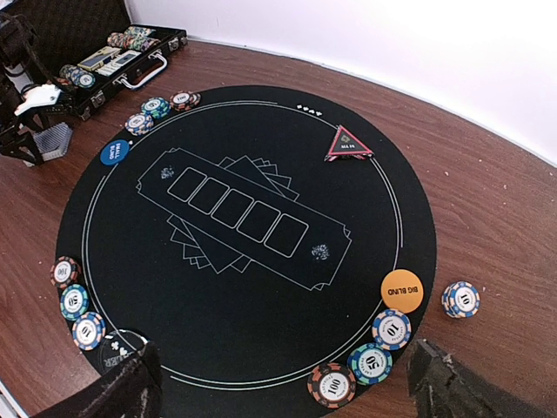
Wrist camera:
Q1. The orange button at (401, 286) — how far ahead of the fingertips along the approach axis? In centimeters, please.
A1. Around 16.7 centimeters.

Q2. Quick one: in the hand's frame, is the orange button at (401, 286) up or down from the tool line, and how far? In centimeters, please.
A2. Down by 10.5 centimeters.

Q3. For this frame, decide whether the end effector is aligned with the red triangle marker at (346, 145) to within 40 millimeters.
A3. No.

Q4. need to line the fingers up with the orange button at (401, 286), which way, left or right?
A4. Right.

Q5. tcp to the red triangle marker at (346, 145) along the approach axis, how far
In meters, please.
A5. Around 0.321 meters.

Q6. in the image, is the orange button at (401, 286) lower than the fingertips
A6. No.

